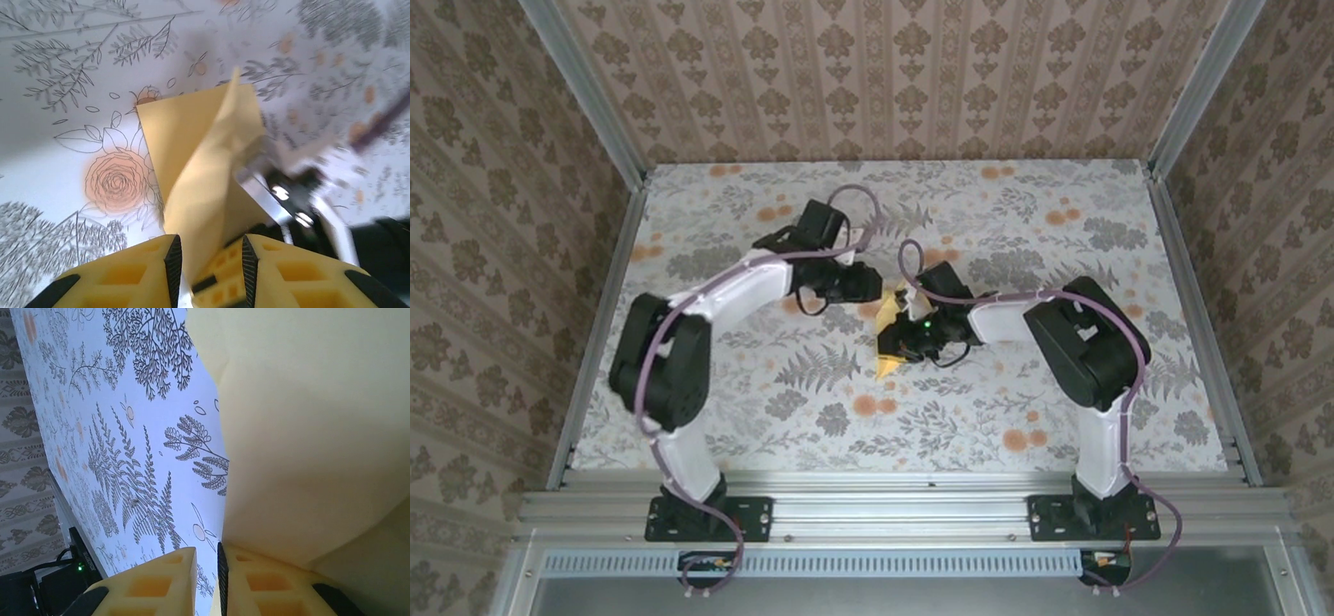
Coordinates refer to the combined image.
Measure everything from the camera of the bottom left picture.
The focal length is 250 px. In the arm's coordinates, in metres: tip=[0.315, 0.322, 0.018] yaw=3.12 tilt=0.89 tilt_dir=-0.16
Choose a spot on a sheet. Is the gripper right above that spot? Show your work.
Sheet: pixel (320, 435)
Spot straight below the gripper: (225, 548)
Offset right in the picture ≈ 0.032 m
Offset up in the picture ≈ 0.051 m
Picture right, in the arm's axes = (cos(yaw), sin(yaw)) = (cos(3.12), sin(3.12)) = (-1.000, 0.022)
Picture up, in the arm's axes = (-sin(yaw), cos(yaw)) = (-0.022, -1.000)
Move = offset right * picture right + offset up * picture up = 0.032 * (-1.000, 0.022) + 0.051 * (-0.022, -1.000) = (-0.033, -0.050) m
New position = tip + move = (0.315, 0.322) + (-0.033, -0.050) = (0.282, 0.272) m
Length of the move = sqrt((-0.033)^2 + (-0.050)^2) = 0.060 m
Lined up (within 0.02 m)? 0.060 >= 0.02, so no
